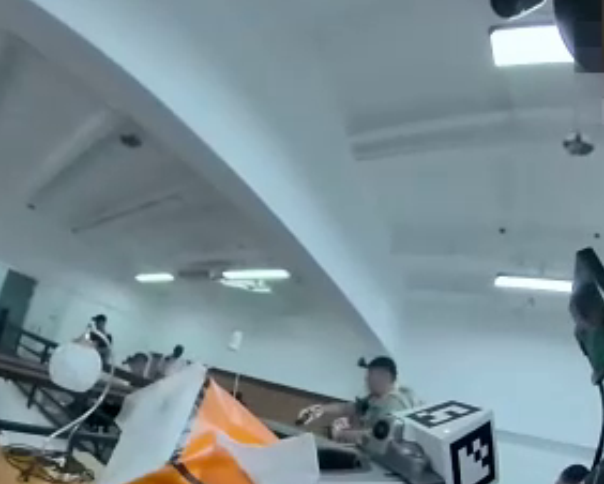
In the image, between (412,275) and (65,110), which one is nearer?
(65,110)

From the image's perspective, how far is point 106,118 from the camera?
3.16 m

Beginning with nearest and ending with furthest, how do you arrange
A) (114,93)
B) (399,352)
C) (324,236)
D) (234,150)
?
(114,93) → (234,150) → (324,236) → (399,352)

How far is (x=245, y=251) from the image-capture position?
208.97 inches

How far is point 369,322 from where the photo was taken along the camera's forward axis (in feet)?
11.58

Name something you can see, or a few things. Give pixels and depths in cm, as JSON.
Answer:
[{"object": "pack", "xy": [206, 440], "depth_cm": 14.6}]

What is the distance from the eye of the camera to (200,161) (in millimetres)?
1707

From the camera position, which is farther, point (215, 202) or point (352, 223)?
point (215, 202)

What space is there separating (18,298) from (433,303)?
7.10 m

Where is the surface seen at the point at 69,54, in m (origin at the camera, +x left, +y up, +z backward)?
(0.865, 0.852, -1.093)

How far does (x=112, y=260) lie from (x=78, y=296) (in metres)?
1.04

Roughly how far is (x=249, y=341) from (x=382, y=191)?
3.22 metres

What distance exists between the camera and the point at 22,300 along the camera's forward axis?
14.516 ft

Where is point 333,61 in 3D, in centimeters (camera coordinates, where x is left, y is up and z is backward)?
(-31.4, 148.4, -275.1)

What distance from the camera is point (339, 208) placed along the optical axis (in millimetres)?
3038

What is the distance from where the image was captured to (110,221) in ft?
16.46

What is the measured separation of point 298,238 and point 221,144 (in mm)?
860

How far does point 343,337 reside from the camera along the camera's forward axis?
5126 mm
